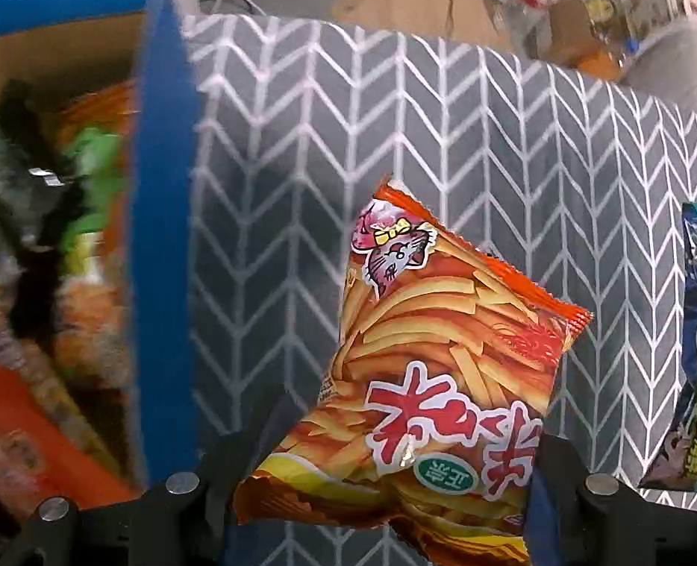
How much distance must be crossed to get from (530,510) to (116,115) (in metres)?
0.219

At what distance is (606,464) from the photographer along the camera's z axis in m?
0.251

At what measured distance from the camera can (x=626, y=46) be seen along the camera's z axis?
798 mm

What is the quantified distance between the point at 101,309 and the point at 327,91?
0.169 metres

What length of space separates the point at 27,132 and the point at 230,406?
17.5cm

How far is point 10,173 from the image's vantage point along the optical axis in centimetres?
16.9

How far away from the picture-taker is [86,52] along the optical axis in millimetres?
170

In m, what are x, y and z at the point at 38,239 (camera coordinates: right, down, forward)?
(-0.134, -0.018, 0.163)

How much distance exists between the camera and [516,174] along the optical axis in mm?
260

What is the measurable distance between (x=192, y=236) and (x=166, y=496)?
178 mm

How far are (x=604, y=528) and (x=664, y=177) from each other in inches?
12.51

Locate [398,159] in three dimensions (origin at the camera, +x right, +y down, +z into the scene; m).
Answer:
(0.028, -0.070, 0.251)

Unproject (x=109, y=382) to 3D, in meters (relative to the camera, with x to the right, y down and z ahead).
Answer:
(-0.108, 0.044, 0.183)

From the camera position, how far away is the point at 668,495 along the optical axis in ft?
0.842

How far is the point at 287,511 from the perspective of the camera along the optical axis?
7.8 centimetres

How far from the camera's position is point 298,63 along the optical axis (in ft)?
0.812

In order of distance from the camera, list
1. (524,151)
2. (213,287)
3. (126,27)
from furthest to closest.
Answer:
(524,151) > (213,287) > (126,27)

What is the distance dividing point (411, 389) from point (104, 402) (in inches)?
6.72

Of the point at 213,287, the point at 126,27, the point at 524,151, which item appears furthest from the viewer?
the point at 524,151

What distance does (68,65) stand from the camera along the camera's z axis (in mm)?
178

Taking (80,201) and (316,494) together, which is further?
(80,201)

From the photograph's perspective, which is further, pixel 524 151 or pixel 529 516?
pixel 524 151

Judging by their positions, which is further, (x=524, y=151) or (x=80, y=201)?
(x=524, y=151)
